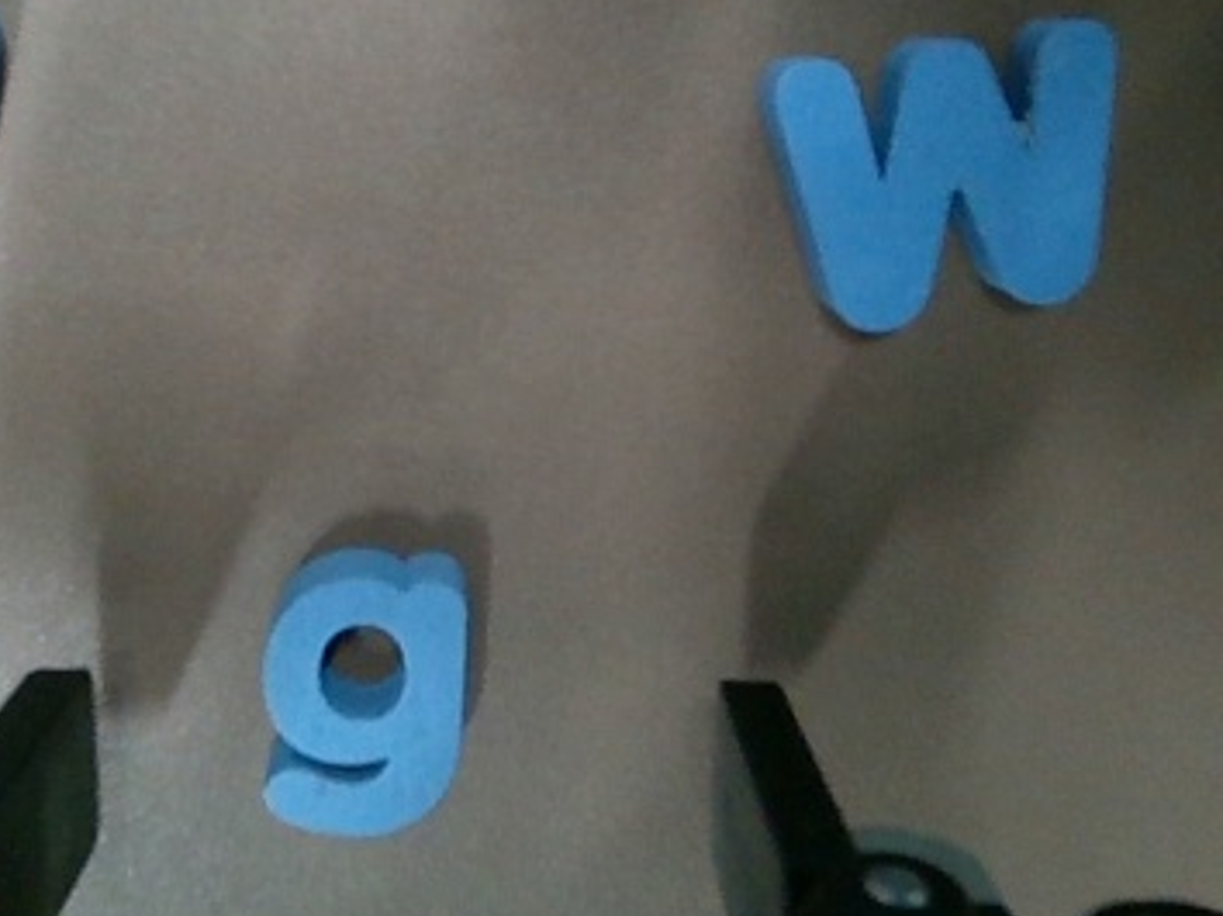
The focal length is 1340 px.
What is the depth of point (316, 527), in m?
0.159
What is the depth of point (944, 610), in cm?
16.5
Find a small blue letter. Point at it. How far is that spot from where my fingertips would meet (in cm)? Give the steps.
Where the fingertips would meet: pixel (403, 767), depth ~ 16.4 cm
Small blue letter: pixel (364, 755), depth ~ 15.7 cm
Forward = object depth - fingertip depth = 15.7 - 16.4 = -0.7 cm
Right of the fingertips ~ -0.4 cm
Down from the fingertips ~ -0.4 cm
Straight-line distance = sqrt(forward**2 + right**2 + down**2) = sqrt((-0.7)**2 + (-0.4)**2 + (-0.4)**2) = 0.9 cm
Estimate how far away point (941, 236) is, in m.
0.158
